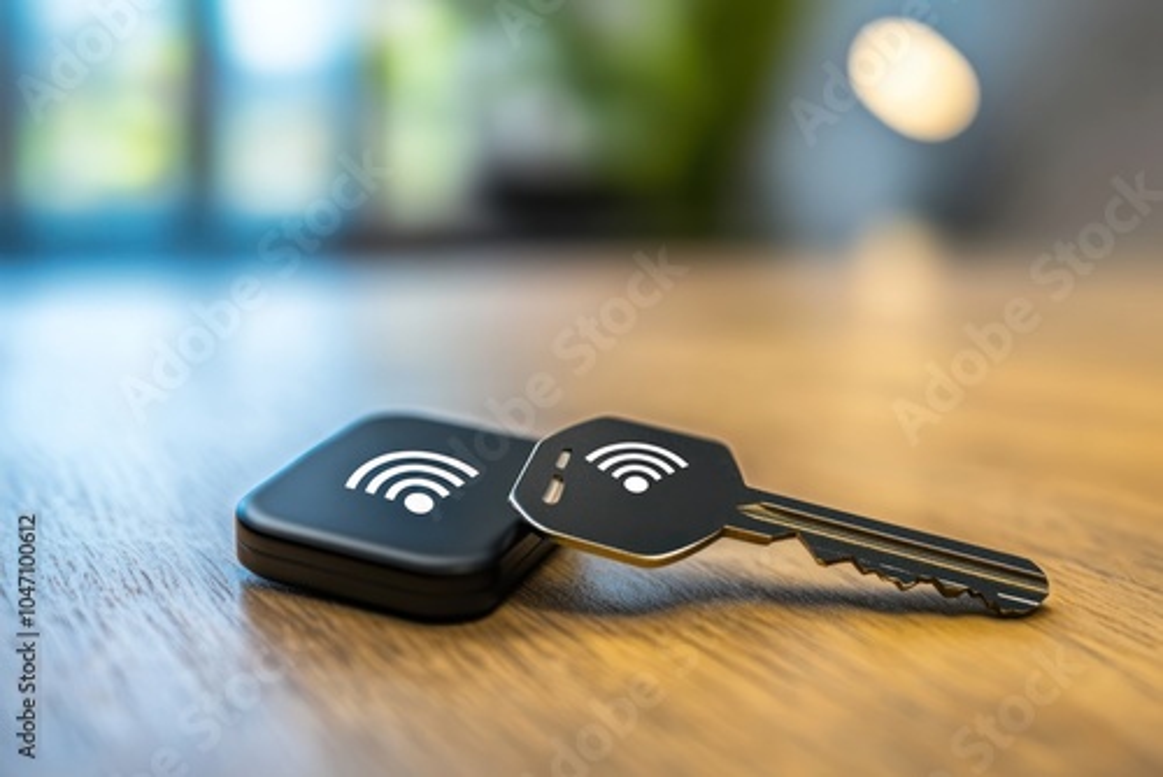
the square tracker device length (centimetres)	3.4
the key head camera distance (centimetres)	20.5
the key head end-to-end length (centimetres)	2.4
